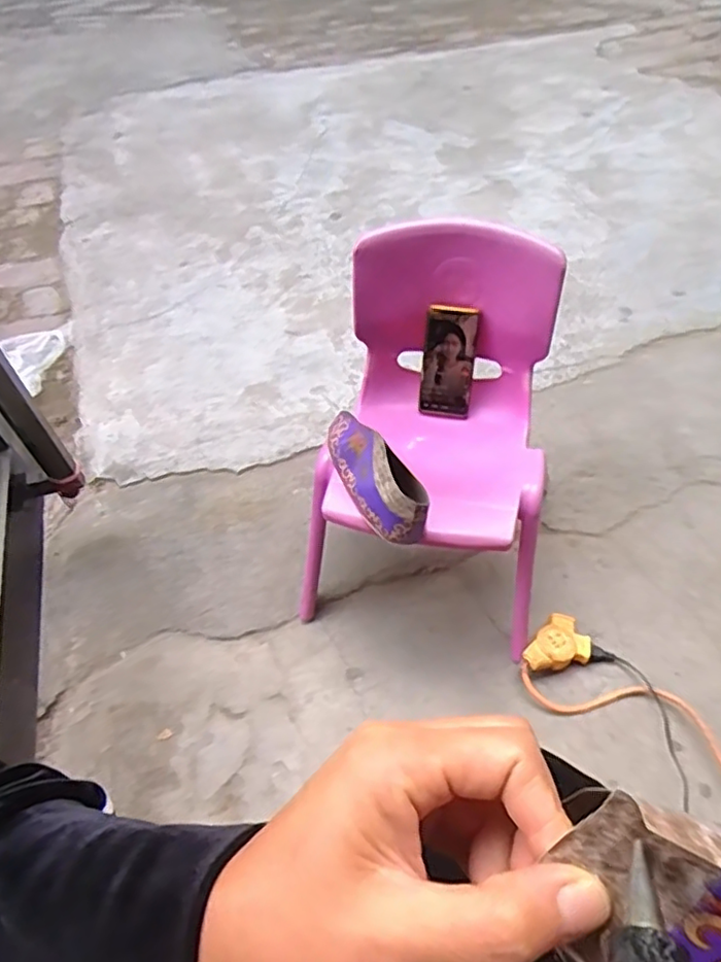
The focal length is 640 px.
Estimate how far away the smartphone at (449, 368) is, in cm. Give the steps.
Opposite edges: (454, 306), (441, 415)
True size across the line of sight ≈ 16.0 cm
Size in pixels = sqrt((454 - 441)^2 + (415 - 306)^2) = 110 px
Distance = focal length * true size / size in pixels = 640 * 16.0 / 110 = 93.1 cm
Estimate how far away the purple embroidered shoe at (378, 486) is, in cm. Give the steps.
Opposite edges: (329, 426), (422, 536)
True size across the line of sight ≈ 18.4 cm
Size in pixels = sqrt((422 - 329)^2 + (536 - 426)^2) = 144 px
Distance = focal length * true size / size in pixels = 640 * 18.4 / 144 = 81.8 cm
